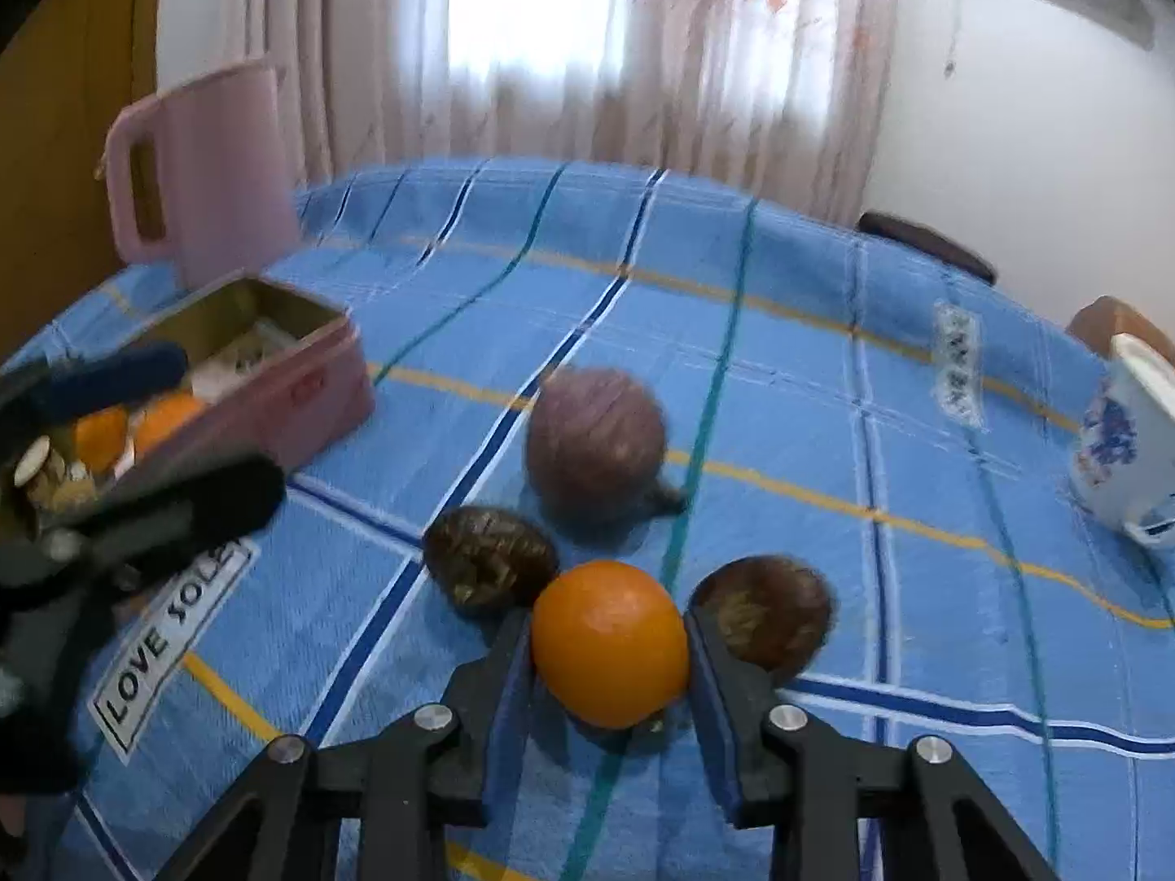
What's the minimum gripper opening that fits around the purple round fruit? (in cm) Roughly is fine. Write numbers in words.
five centimetres
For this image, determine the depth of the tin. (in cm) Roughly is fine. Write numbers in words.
seventeen centimetres
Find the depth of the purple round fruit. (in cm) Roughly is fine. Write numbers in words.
fourteen centimetres
